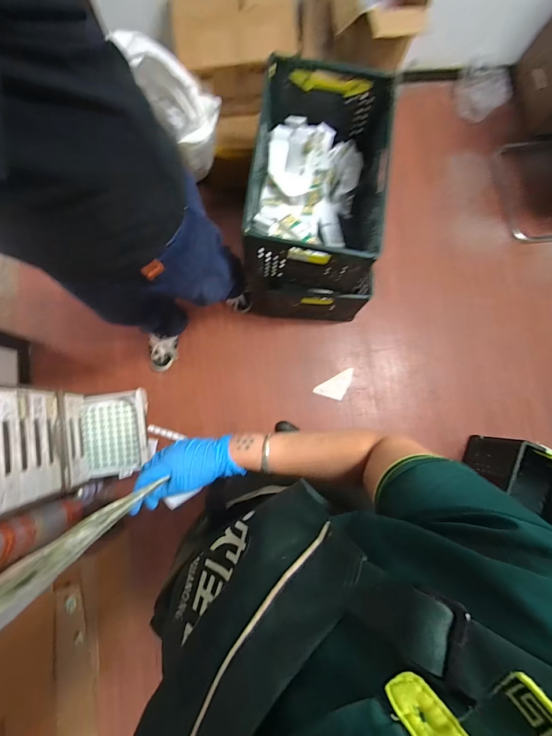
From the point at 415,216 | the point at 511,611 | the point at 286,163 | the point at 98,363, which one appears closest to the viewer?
the point at 511,611

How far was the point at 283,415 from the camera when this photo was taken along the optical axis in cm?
145.3

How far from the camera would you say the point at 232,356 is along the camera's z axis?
1.47 metres

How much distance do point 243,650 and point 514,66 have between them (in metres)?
2.32

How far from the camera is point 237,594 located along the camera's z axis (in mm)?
272

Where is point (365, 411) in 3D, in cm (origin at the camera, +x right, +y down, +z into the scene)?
(39.9, 19.4, 147.0)

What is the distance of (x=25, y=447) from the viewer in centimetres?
80.9

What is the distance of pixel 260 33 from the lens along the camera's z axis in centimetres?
115.7

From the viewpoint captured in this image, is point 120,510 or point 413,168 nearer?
point 120,510

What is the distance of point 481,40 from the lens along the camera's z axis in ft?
4.71

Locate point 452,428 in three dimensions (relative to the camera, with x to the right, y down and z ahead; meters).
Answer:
(0.795, 0.272, 1.491)

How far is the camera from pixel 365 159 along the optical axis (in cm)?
116.2

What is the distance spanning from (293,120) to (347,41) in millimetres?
268

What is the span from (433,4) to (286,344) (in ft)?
5.48

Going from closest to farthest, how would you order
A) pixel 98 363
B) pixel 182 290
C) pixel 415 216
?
pixel 182 290
pixel 98 363
pixel 415 216

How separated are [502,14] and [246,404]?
1932mm

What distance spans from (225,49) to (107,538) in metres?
1.85

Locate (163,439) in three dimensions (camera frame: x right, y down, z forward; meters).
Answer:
(-0.467, 0.299, 1.376)

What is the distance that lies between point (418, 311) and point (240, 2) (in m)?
1.31

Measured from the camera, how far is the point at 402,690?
0.16 m

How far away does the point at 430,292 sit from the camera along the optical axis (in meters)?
1.43

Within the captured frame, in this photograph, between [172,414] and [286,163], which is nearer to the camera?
[286,163]

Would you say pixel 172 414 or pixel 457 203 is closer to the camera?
pixel 172 414
